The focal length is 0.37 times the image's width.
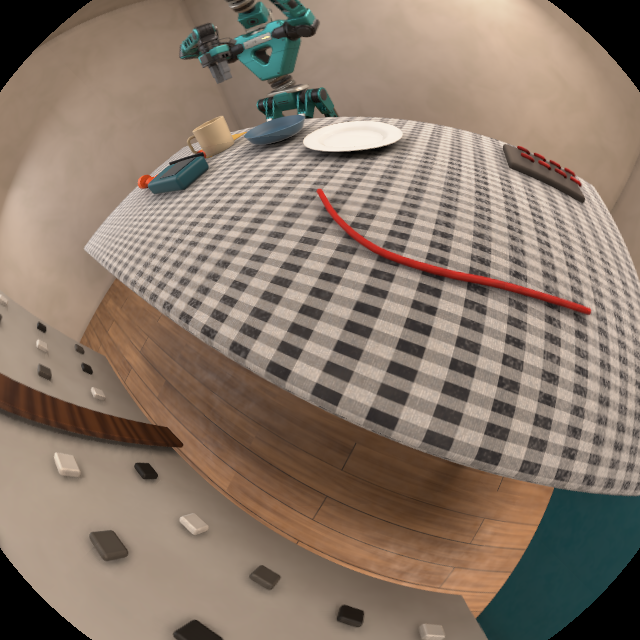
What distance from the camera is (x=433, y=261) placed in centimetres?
23.2

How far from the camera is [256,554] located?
1.170 ft

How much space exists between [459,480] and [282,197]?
102.0cm

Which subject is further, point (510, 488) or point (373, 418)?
point (510, 488)

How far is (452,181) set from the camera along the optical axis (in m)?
0.293

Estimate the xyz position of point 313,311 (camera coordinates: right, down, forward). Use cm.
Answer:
(-0.6, -0.8, 23.3)

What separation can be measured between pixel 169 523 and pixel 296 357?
530 millimetres

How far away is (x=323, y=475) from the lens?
752 millimetres

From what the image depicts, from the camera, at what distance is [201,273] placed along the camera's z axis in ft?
0.983

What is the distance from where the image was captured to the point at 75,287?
1.355 m

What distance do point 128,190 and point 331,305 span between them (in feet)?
8.529

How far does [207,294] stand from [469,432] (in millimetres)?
319

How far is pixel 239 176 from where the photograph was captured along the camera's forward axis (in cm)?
43.0

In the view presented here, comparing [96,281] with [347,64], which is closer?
[347,64]

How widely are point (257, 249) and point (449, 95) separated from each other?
2.253 metres

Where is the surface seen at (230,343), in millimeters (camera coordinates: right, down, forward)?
(-94, 25, 236)

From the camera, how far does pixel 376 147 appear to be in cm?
34.7

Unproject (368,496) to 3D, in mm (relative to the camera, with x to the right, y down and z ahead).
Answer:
(176, 641, 682)

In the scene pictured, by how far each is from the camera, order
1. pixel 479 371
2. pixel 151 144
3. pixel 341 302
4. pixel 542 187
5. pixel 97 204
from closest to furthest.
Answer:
pixel 479 371, pixel 341 302, pixel 542 187, pixel 97 204, pixel 151 144

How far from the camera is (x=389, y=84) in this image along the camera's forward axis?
125.9 cm

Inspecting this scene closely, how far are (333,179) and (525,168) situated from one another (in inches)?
15.68

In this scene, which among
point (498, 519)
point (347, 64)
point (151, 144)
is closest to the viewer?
point (498, 519)

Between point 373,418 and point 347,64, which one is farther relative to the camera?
point 347,64
